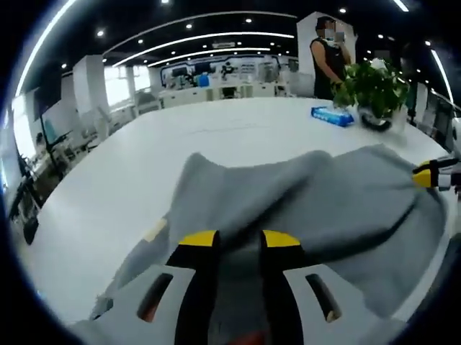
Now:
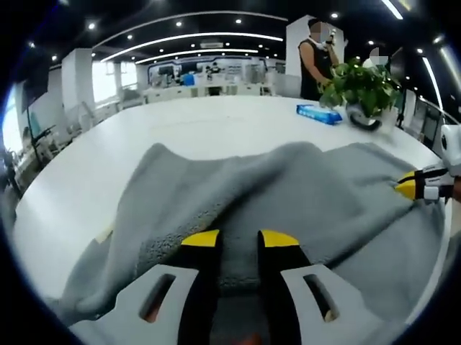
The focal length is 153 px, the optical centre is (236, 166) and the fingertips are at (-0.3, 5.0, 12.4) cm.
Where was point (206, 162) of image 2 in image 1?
[240, 170]
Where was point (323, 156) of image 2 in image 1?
[336, 161]
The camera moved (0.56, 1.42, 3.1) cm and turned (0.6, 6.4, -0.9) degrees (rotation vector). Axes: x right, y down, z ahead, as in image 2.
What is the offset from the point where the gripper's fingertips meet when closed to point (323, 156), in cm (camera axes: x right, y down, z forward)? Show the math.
In image 1: (336, 161)
Lens distortion: too large to triangulate
Depth by eye: about 18.9 cm
Right of the camera: about 12.1 cm
Down from the camera: about -1.4 cm
Offset = (right, down, depth) - fingertips = (12.1, -1.4, 18.9) - (-0.3, 5.0, 12.4) = (12.4, -6.4, 6.5) cm
Would closing now pinch that exact spot? no
